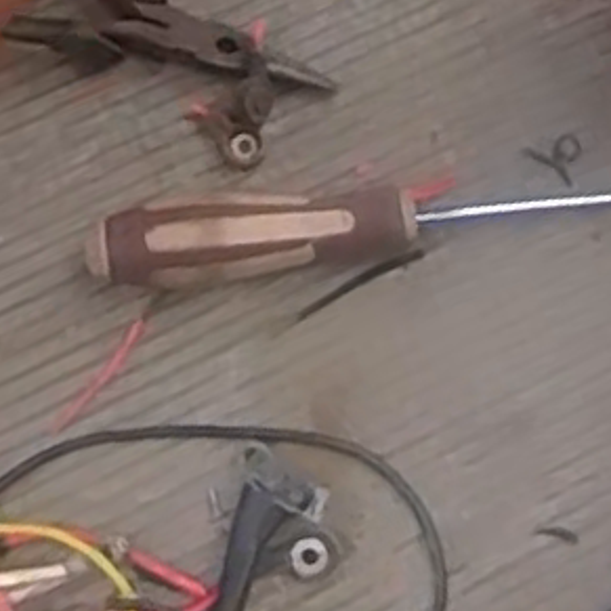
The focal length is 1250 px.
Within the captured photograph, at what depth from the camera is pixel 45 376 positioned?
0.464 m

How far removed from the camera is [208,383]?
462 mm

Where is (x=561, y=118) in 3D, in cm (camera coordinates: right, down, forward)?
(9.8, -7.2, 47.1)

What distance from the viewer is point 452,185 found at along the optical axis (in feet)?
1.513

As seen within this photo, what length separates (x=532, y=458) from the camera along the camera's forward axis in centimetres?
45.7

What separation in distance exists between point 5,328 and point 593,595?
23.4 centimetres

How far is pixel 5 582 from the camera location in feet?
1.424

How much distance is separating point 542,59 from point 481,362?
120mm

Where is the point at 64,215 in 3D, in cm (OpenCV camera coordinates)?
(-9.0, -3.4, 46.9)

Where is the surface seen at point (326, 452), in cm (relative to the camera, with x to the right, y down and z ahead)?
(0.8, 5.3, 45.6)

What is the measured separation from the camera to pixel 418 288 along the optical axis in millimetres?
464

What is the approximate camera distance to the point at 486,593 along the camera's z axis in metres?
0.452

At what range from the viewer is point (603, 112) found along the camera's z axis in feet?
1.547

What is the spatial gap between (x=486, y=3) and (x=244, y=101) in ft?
0.344

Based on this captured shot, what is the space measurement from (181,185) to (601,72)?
16.7 centimetres

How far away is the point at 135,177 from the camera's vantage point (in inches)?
18.53

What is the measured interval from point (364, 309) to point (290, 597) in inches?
4.17

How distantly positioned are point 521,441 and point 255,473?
9.8cm
